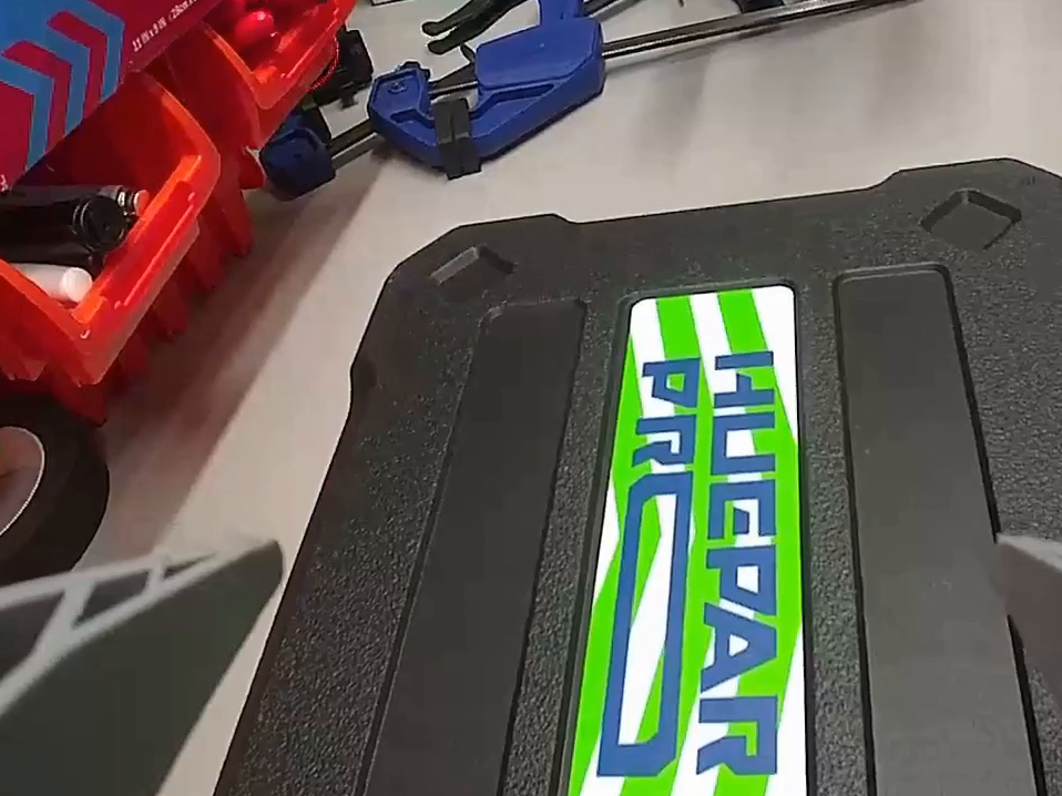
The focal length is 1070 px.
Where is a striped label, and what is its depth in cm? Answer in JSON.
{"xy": [686, 776], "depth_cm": 18.8}
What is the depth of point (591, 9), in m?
0.665
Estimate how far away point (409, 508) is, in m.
0.252
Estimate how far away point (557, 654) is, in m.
0.213
